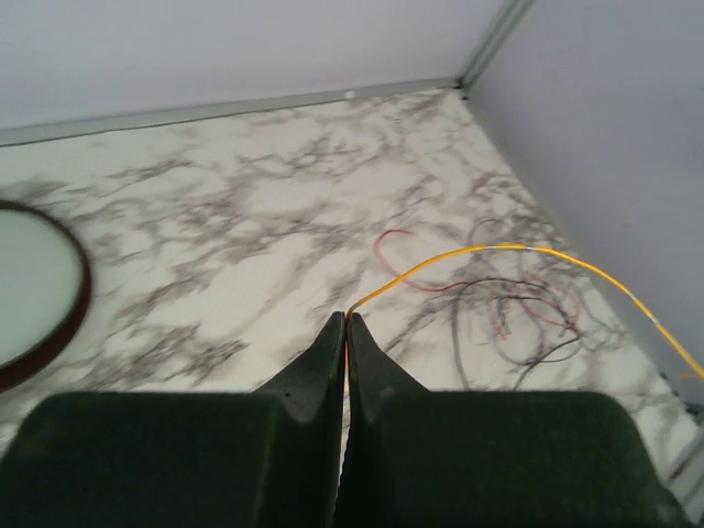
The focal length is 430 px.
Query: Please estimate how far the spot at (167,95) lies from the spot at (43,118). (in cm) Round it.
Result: 15 cm
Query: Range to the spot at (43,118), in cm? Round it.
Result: 51 cm
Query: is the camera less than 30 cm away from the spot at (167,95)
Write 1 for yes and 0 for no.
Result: 0
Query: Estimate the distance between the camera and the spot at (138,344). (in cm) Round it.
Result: 44 cm
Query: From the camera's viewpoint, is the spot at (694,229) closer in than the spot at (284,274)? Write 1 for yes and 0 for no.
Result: 0
